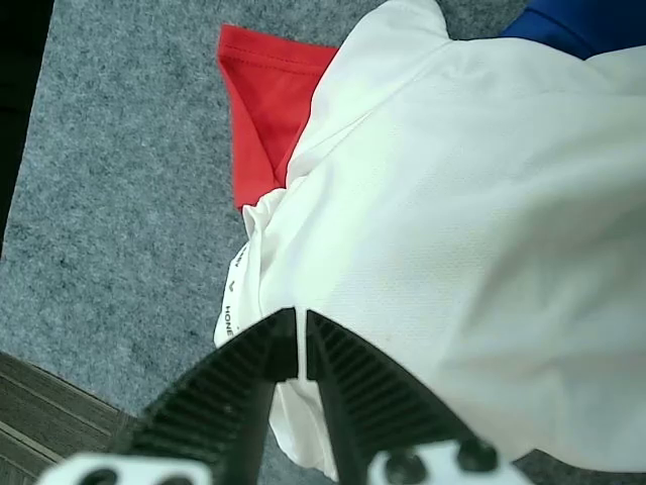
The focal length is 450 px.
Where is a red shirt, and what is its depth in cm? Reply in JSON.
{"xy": [264, 112], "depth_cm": 25.7}
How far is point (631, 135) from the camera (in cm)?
15.4
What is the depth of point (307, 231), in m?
0.190
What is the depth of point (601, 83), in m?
0.167
